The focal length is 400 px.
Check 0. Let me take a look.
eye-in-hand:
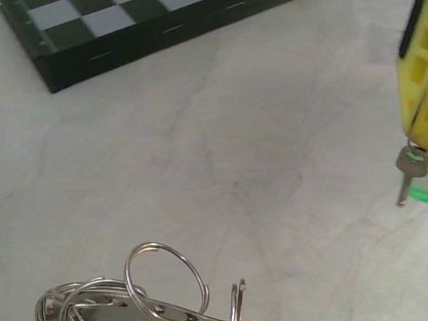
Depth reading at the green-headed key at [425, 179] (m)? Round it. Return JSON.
{"answer_m": 0.18}
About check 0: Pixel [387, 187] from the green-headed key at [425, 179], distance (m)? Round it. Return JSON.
{"answer_m": 0.15}
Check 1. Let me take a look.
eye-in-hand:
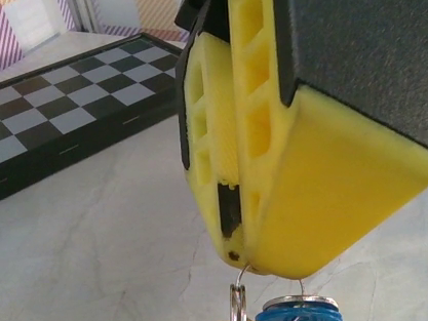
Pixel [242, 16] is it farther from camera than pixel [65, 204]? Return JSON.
{"answer": false}
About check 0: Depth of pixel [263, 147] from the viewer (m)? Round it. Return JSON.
{"answer_m": 0.36}
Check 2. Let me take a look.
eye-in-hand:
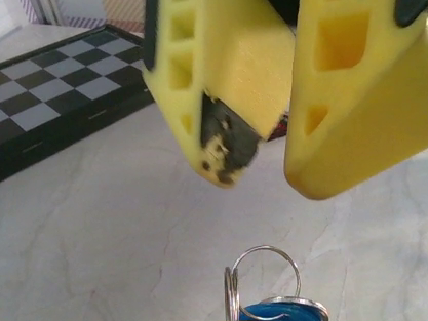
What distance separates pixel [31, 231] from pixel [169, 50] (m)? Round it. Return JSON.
{"answer_m": 0.32}
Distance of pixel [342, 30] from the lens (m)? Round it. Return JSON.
{"answer_m": 0.08}
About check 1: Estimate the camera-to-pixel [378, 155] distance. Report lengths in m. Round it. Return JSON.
{"answer_m": 0.07}
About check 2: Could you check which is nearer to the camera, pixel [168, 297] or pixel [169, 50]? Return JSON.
{"answer": "pixel [169, 50]"}
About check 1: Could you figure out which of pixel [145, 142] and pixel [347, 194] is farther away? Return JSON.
{"answer": "pixel [145, 142]"}
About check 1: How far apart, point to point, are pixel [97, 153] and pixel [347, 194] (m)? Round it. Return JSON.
{"answer_m": 0.43}
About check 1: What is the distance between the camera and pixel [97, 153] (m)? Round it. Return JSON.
{"answer_m": 0.48}
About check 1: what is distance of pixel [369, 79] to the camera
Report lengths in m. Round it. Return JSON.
{"answer_m": 0.07}
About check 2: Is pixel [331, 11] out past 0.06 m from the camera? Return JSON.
{"answer": true}
